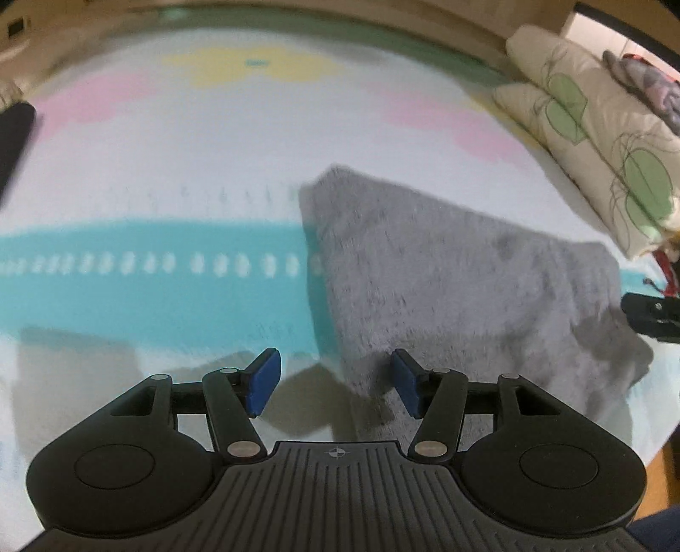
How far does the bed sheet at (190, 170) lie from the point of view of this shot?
10.4in
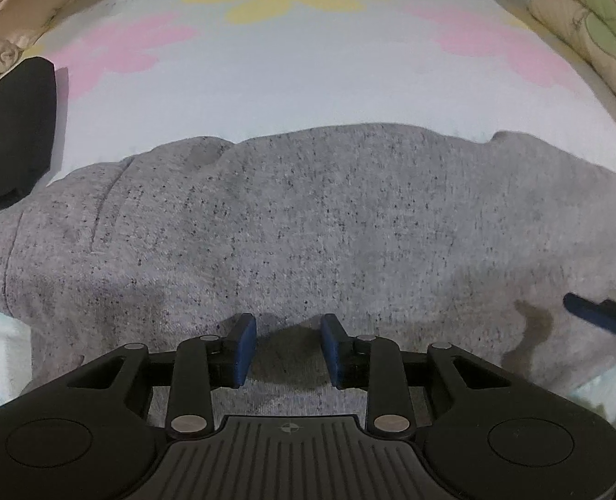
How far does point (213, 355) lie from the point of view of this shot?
3.9in
